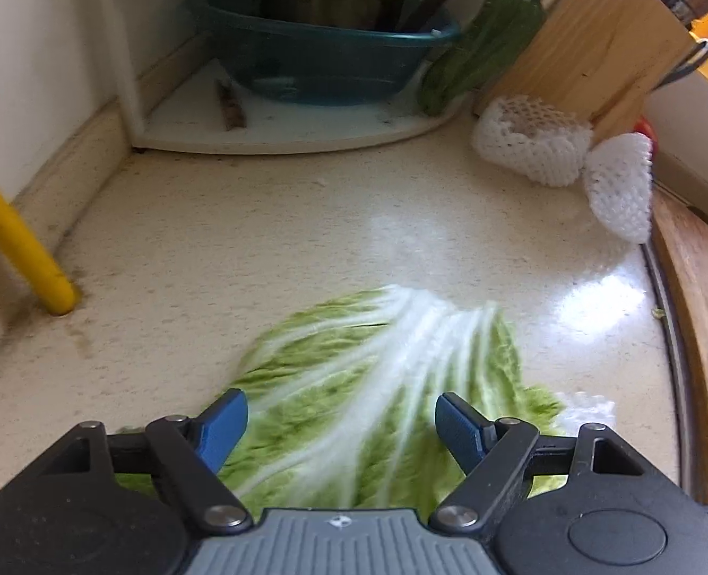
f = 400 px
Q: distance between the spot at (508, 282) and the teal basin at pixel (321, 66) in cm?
19.5 centimetres
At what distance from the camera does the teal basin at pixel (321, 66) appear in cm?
25.2 centimetres
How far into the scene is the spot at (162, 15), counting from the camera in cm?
21.7 centimetres
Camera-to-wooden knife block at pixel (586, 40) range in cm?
24.0 centimetres
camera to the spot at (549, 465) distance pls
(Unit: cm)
8.4 centimetres
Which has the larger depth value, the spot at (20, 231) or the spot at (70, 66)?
The spot at (70, 66)
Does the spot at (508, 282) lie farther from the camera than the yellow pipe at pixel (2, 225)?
Yes
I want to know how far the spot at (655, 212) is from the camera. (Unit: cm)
29.2 centimetres
